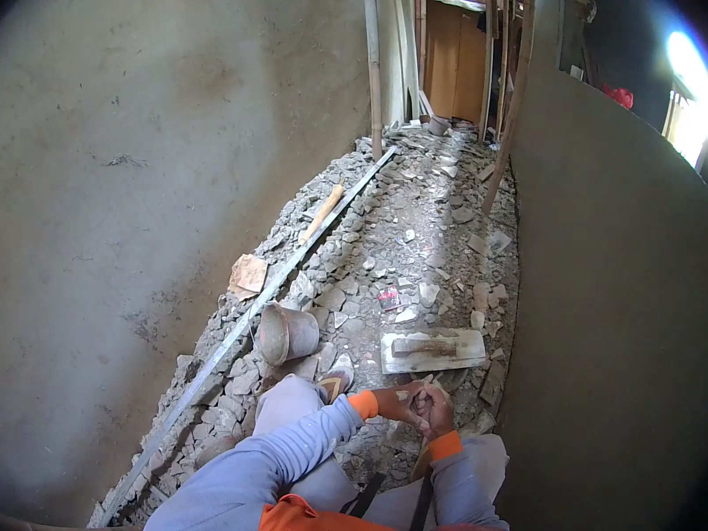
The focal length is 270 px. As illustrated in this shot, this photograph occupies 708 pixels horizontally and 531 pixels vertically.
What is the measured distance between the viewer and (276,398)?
458mm

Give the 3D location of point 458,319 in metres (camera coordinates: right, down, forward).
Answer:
(0.478, 0.241, 1.153)

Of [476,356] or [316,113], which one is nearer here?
[476,356]

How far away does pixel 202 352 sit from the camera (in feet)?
3.186

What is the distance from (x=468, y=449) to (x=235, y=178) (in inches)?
45.29

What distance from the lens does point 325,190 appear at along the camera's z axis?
57.93 inches

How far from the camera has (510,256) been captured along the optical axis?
142.0 centimetres

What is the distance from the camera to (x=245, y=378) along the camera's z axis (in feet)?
3.065

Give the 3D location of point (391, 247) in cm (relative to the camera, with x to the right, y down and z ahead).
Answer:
(18.8, -9.2, 134.7)

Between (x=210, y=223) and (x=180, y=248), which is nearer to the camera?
(x=180, y=248)

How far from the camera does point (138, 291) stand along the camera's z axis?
67.6 cm

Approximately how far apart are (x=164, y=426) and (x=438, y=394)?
3.219ft

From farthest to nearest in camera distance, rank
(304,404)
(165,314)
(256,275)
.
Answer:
(256,275)
(165,314)
(304,404)

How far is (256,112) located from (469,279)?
4.096ft

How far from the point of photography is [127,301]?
0.638 m

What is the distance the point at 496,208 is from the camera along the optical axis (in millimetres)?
1666

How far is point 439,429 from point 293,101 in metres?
1.404

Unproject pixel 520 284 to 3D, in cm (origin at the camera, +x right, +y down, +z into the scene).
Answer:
(88.6, 9.4, 124.4)

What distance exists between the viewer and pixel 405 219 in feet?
4.868

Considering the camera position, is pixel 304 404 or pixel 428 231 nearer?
pixel 304 404

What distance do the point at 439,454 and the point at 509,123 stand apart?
160.0cm

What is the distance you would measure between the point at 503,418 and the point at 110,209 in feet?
4.938

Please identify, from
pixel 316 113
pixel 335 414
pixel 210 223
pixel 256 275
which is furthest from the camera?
pixel 316 113
